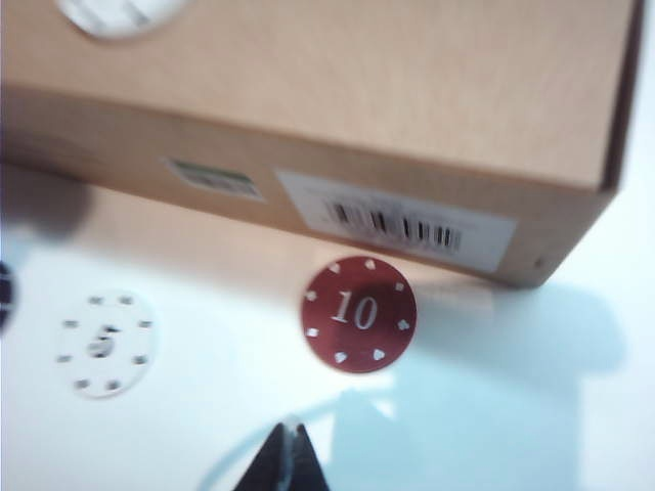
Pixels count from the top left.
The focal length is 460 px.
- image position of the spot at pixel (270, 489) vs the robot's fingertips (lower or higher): lower
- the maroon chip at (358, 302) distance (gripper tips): 6.3 cm
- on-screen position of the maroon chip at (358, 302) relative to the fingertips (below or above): above
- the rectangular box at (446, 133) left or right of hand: right
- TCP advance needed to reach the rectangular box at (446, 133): 2.8 cm
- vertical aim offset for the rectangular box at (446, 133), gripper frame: up by 5.2 cm
